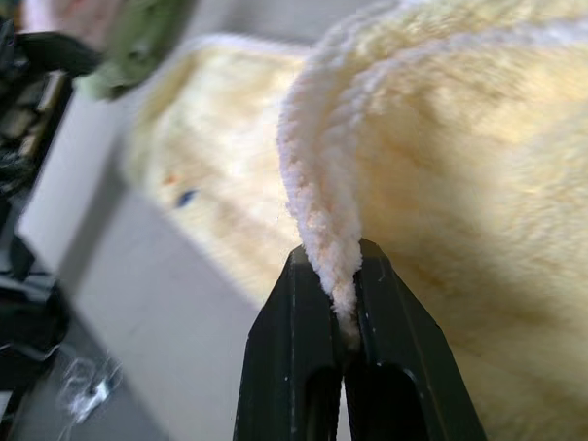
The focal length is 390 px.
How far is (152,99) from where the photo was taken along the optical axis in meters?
0.262

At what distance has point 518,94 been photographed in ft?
0.276

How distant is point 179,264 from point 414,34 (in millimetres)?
163

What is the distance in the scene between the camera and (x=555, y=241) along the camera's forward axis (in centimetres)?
7.7

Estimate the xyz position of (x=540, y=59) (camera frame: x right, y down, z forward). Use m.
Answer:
(0.052, -0.034, 0.080)

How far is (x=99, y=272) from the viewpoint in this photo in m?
0.292

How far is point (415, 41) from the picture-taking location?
3.67 inches

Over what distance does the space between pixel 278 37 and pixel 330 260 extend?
0.165 m

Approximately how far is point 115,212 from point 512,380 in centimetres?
28.9

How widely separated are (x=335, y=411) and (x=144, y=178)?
0.744ft

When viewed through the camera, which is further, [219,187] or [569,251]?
[219,187]

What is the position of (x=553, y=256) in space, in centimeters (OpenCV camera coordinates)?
(5.2, 0.7, 7.7)

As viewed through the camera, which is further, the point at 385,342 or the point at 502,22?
the point at 502,22

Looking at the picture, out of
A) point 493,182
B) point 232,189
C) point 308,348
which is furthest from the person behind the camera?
point 232,189

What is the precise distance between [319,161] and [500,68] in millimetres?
46

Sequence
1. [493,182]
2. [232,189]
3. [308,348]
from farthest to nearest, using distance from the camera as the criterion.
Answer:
[232,189] > [493,182] > [308,348]

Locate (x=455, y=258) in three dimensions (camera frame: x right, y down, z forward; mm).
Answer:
(36, 9, 87)

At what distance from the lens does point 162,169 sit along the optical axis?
9.17 inches

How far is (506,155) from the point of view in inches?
3.30

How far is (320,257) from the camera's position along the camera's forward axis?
0.071 m

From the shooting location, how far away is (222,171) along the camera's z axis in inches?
7.50

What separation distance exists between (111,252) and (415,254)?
0.252 meters

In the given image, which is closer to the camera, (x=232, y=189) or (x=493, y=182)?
(x=493, y=182)
